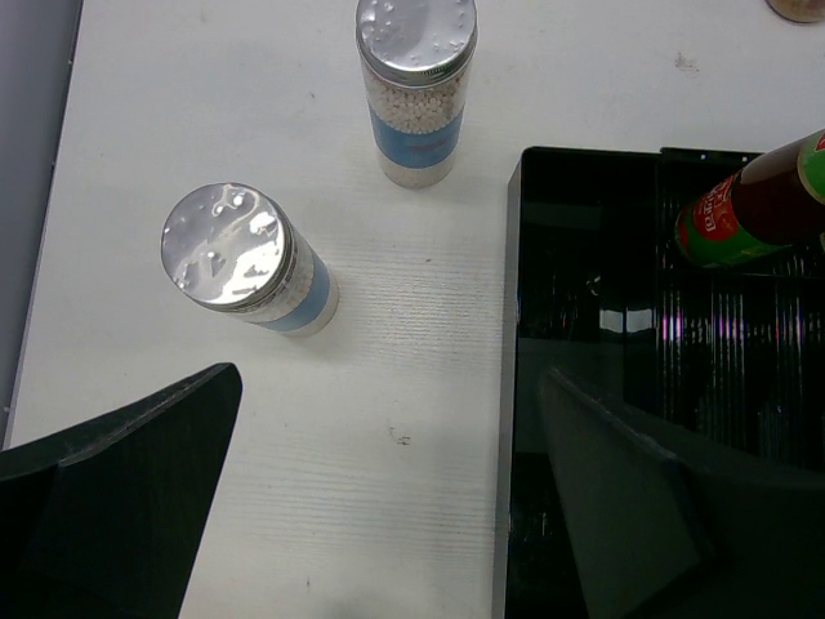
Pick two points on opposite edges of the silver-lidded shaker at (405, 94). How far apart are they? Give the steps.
Actual size ≈ 5.1 cm
Edge pixels: (368, 94), (464, 94)
Apparent size = 464 - 368 = 96 px
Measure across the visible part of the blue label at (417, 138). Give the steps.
Actual size ≈ 5.2 cm
Edge pixels: (375, 137), (456, 140)
Apparent size = √((456 - 375)² + (140 - 137)²) = 81 px
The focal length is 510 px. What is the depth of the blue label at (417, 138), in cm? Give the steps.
Distance = focal length × actual size / apparent size = 510 × 5.2 / 81 = 32.7 cm
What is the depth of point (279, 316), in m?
0.27
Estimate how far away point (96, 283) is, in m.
0.37
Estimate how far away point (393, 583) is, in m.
0.34
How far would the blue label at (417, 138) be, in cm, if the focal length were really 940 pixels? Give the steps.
Distance = focal length × actual size / apparent size = 940 × 5.2 / 81 = 60.3 cm
